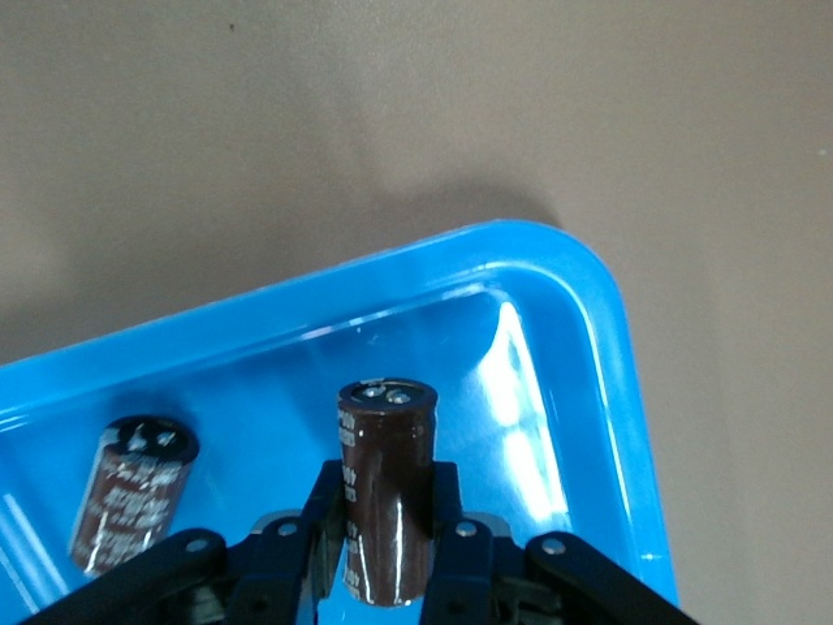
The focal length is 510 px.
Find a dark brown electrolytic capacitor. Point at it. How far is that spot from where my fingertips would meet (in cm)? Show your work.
Where the fingertips would meet: at (389, 508), depth ≈ 16.4 cm
Dark brown electrolytic capacitor: at (387, 443), depth ≈ 13.6 cm
Ahead = object depth - fingertip depth = 13.6 - 16.4 = -2.8 cm
Right of the fingertips ≈ 0.1 cm
Down from the fingertips ≈ -2.9 cm
Total distance = √(ahead² + right² + down²) = √((-2.8)² + 0.1² + (-2.9)²) = 4.0 cm
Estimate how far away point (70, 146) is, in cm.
15.9
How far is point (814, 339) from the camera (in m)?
0.185
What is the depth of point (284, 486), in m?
0.187
